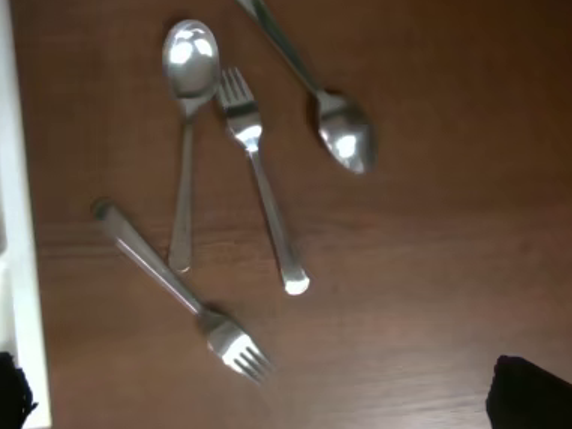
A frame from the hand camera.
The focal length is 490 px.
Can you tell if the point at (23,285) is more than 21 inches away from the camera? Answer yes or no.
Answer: No
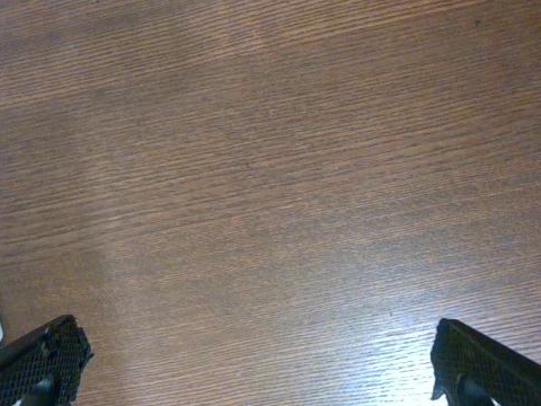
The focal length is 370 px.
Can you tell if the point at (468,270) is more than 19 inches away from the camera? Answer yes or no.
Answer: No
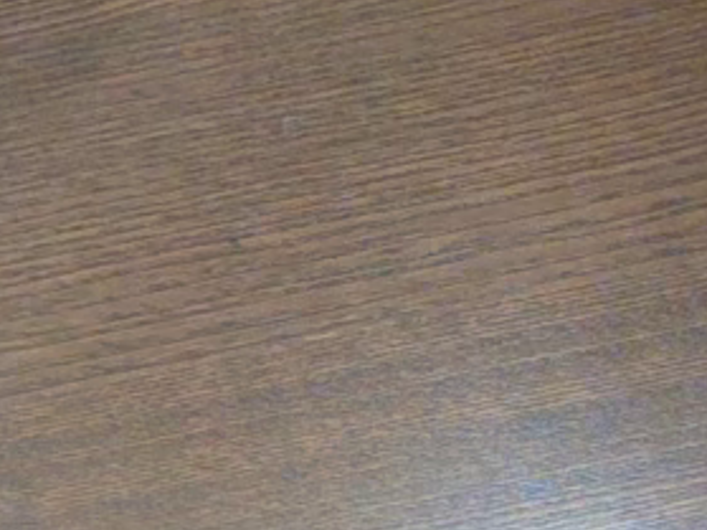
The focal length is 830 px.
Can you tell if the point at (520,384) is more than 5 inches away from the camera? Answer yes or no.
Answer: Yes
